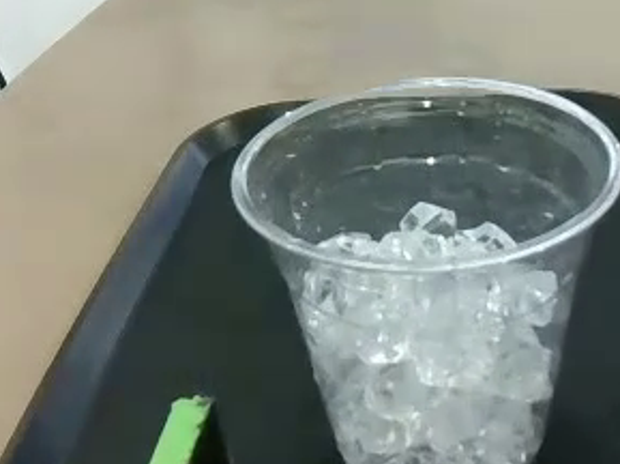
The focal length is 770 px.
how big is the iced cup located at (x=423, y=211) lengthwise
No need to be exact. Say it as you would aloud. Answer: eleven centimetres
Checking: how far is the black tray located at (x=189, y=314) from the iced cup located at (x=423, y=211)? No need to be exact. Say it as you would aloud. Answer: thirteen centimetres
